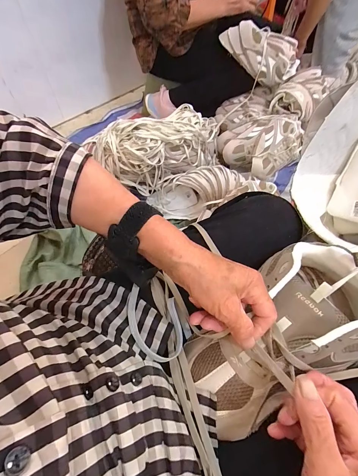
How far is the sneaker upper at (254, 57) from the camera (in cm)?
81.9
